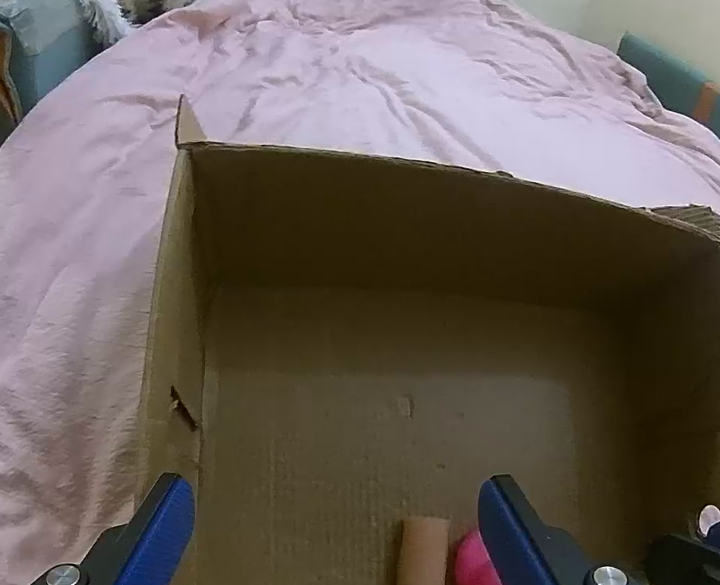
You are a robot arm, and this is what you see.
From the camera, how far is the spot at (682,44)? Around 121.8 cm.
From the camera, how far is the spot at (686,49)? Around 121.5 cm.
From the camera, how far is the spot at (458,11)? Around 124.3 cm.
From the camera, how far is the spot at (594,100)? Around 105.3 cm.
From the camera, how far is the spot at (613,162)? Around 73.1 cm.
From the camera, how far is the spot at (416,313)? Around 26.8 cm.
